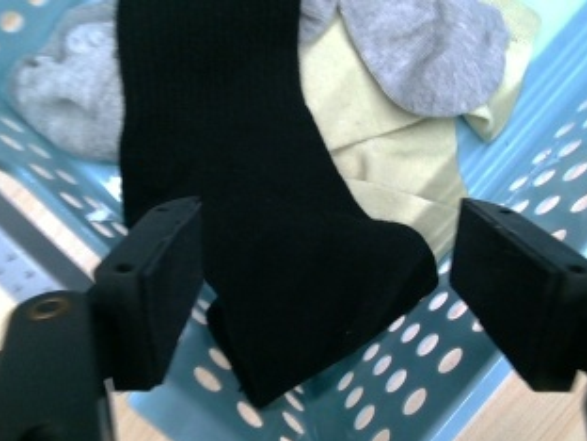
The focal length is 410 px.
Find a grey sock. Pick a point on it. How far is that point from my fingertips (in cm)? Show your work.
Where the fingertips would meet: pixel (337, 233), depth ≈ 11.2 cm
Grey sock: pixel (429, 42), depth ≈ 16.7 cm
Forward = object depth − fingertip depth = 16.7 − 11.2 = 5.5 cm
Right of the fingertips ≈ 4.3 cm
Down from the fingertips ≈ -7.8 cm
Total distance = √(forward² + right² + down²) = √(5.5² + 4.3² + (-7.8)²) = 10.5 cm
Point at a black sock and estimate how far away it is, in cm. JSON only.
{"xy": [318, 272], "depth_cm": 15.3}
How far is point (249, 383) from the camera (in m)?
0.127
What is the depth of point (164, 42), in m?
0.160
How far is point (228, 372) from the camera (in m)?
0.126
